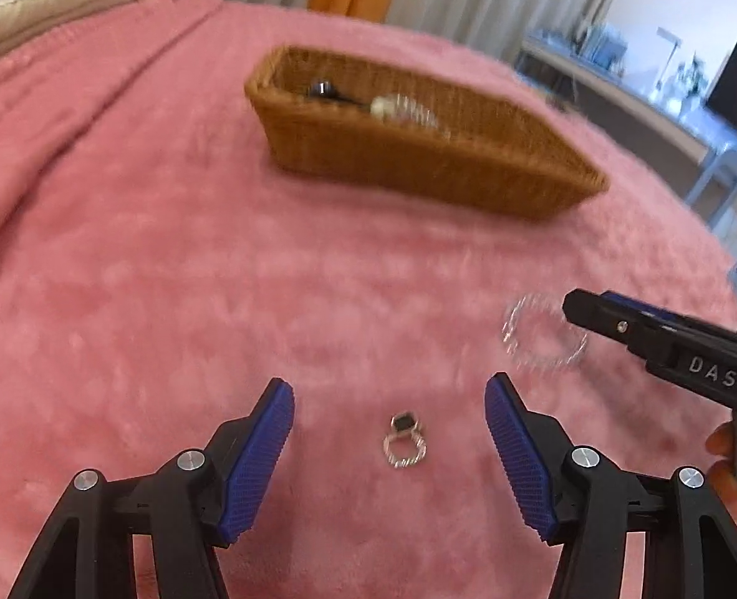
Input: Depth estimate for pixel x=539, y=80, please. Answer in inches.
Output: roughly 79.7 in
Input: For pixel x=366, y=9 and pixel x=272, y=400, whose distance to the camera is larger?
Output: pixel x=366, y=9
Input: Tell me which of pixel x=189, y=186 and pixel x=648, y=82 sits nearer to the lens.
Output: pixel x=189, y=186
Input: So how far away from us is pixel x=630, y=540 in this picture? Answer in inches.
Output: roughly 4.7 in
Input: Let me know the depth of pixel x=711, y=166. Answer in inches.
Output: roughly 37.9 in
